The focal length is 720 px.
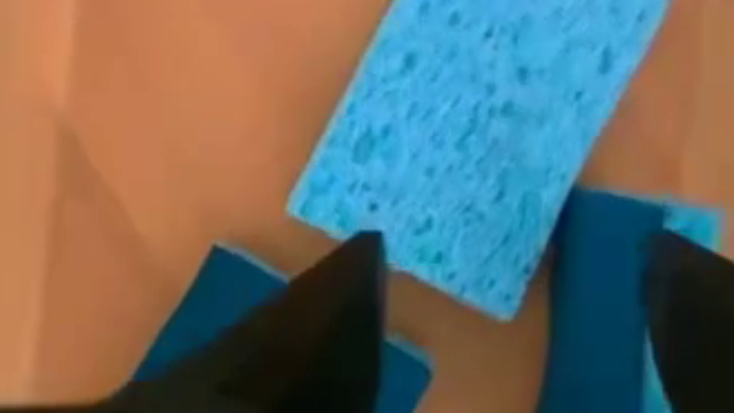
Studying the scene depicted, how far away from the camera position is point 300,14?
0.620ft

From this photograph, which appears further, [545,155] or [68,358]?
[68,358]

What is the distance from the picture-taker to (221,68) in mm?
190

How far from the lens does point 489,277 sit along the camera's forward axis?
7.02 inches

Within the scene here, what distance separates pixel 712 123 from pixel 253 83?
0.128 m

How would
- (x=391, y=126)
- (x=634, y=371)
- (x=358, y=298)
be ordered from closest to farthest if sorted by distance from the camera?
(x=358, y=298) < (x=634, y=371) < (x=391, y=126)

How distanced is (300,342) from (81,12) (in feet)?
0.479

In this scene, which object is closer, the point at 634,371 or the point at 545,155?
the point at 634,371

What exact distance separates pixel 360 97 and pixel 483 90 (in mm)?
30

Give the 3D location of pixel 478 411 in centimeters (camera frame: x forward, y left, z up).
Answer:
(20.1, -3.1, -5.6)

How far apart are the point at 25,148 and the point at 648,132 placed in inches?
6.46

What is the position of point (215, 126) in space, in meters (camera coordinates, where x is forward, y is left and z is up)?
(0.192, 0.039, 0.021)

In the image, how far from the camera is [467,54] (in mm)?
172

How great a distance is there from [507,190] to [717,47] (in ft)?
0.259

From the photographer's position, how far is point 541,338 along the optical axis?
0.199 metres

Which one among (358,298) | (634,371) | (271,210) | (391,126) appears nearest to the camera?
(358,298)

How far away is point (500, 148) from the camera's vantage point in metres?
0.175

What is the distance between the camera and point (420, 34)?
0.172 m

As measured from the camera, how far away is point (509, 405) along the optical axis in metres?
0.201

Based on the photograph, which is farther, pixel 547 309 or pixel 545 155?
pixel 547 309

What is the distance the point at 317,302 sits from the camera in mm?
82

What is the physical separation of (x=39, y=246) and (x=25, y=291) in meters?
0.012

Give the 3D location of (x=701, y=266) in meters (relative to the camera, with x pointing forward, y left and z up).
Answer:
(0.088, -0.042, -0.008)
